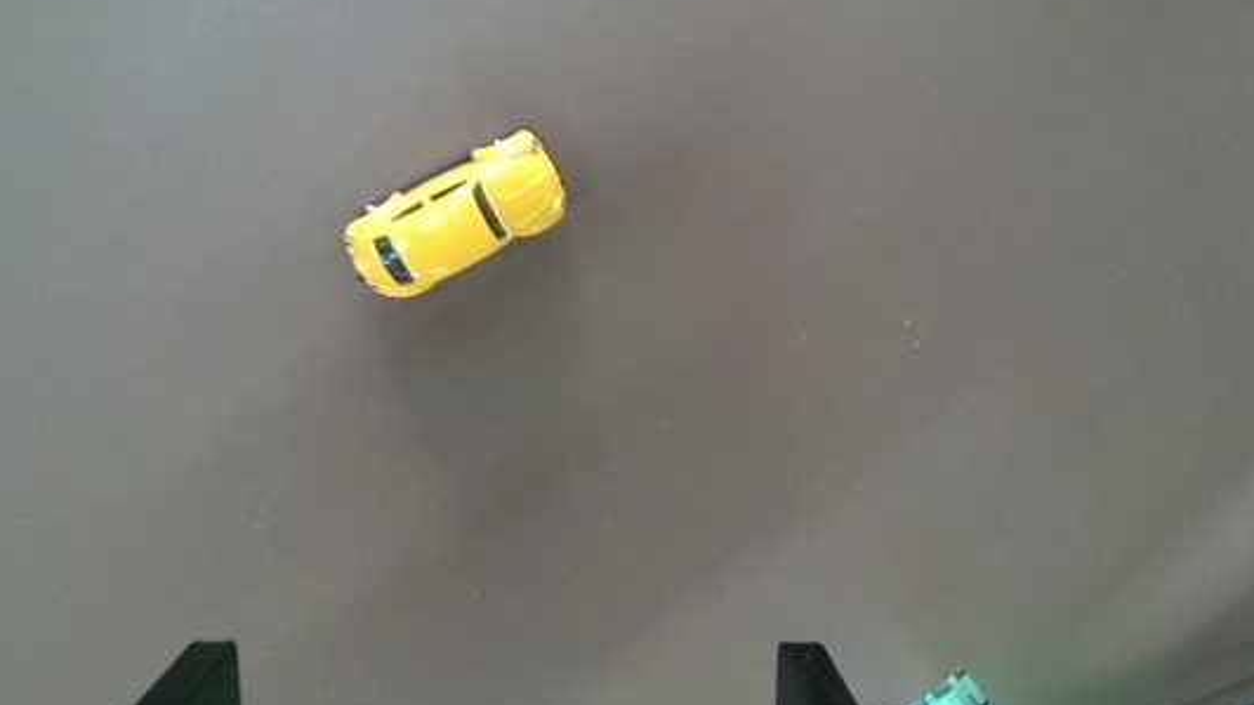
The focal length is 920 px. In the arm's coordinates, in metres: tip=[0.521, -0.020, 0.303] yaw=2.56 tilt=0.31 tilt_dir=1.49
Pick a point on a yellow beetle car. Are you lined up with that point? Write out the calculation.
Yellow beetle car: at (496, 196)
Where the gripper would land: (453, 241)
Error right in the picture: about 0.020 m
Error up in the picture: about 0.018 m
Picture right, in the arm's axes = (cos(yaw), sin(yaw)) = (cos(2.56), sin(2.56)) = (-0.836, 0.549)
Picture up, in the arm's axes = (-sin(yaw), cos(yaw)) = (-0.549, -0.836)
Move = error right * picture right + error up * picture up = 0.020 * (-0.836, 0.549) + 0.018 * (-0.549, -0.836) = (-0.027, -0.004) m
Goal = tip + move = (0.521, -0.020) + (-0.027, -0.004) = (0.494, -0.024) m
Length of the move = sqrt((-0.027)^2 + (-0.004)^2) = 0.027 m
Lined up (within 0.02 m)? 0.027 >= 0.02, so no
